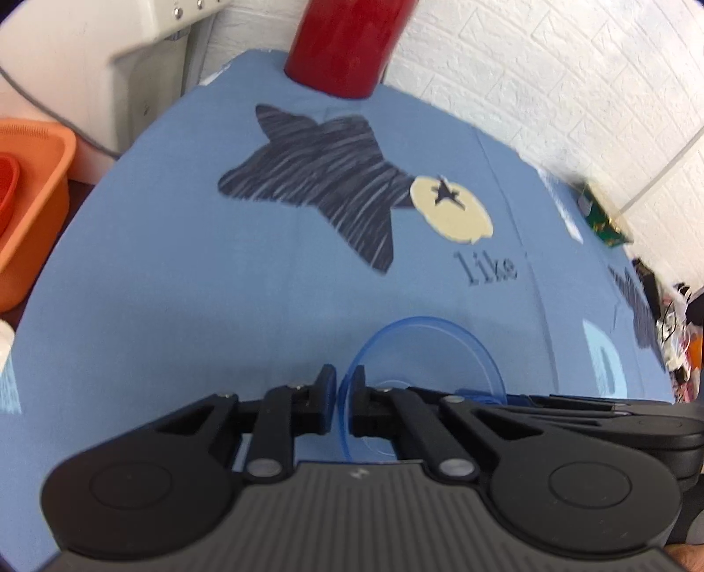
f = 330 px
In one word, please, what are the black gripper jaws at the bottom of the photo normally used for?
Grasping
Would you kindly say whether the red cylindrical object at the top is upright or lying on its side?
Standing upright
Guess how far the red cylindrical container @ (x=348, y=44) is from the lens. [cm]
The depth is 33.0 cm.
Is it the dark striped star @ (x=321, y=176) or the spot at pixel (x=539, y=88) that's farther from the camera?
The spot at pixel (x=539, y=88).
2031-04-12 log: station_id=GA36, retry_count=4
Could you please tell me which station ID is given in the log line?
The station ID in the log line is GA36.
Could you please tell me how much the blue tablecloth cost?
I'm afraid the photo can't show what the tablecloth cost.
